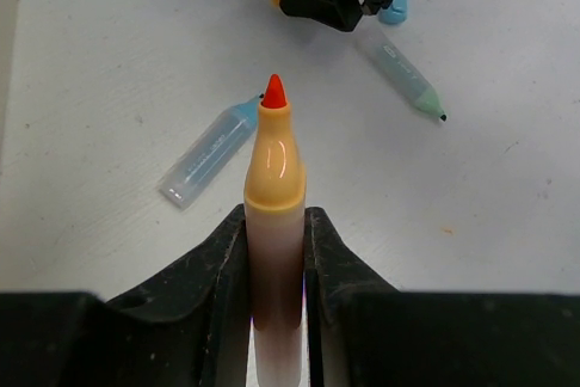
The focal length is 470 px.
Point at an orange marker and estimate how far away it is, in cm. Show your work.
Location: (276, 180)
Opposite edges: (247, 238), (302, 238)
Size in pixels = 302 - 247 = 55 px
Actual size: about 1.3 cm
Depth = focal length * actual size / size in pixels = 470 * 1.3 / 55 = 11.1 cm
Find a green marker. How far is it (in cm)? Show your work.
Location: (374, 43)
Opposite edges: (362, 30), (443, 120)
Size in pixels = sqrt((443 - 362)^2 + (120 - 30)^2) = 121 px
Actual size: about 10.5 cm
Depth = focal length * actual size / size in pixels = 470 * 10.5 / 121 = 40.8 cm
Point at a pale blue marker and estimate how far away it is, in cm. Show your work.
Location: (233, 127)
Opposite edges: (169, 199), (259, 97)
Size in pixels = sqrt((259 - 169)^2 + (199 - 97)^2) = 136 px
Actual size: about 10.0 cm
Depth = focal length * actual size / size in pixels = 470 * 10.0 / 136 = 34.6 cm
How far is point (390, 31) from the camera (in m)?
0.42
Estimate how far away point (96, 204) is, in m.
0.30
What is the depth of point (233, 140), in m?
0.34
